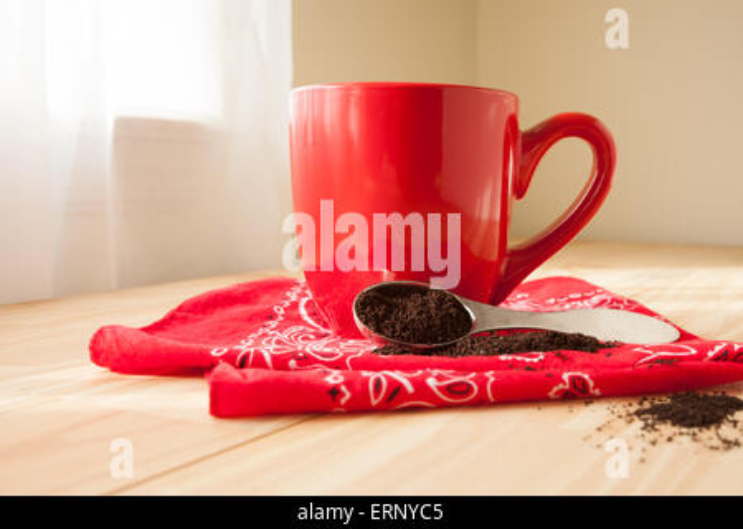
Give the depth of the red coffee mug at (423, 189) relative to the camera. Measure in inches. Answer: 16.4 in
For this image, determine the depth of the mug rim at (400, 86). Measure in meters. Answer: 0.414 m
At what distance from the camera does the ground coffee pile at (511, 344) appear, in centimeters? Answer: 40.2 cm
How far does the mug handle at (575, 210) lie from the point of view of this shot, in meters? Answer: 0.470 m
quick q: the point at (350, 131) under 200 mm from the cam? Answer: No
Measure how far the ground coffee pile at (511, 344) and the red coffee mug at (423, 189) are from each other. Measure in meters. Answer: 0.069 m
